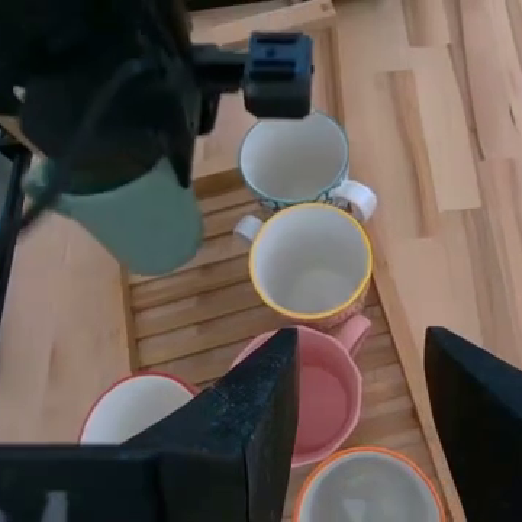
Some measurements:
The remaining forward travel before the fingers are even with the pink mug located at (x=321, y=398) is 227 mm.
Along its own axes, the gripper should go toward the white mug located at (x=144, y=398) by 129 mm left and 135 mm down.
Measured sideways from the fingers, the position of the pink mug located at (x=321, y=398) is 14 mm left.
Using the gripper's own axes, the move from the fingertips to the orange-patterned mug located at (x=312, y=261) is 21 mm left, 85 mm down and 283 mm forward.
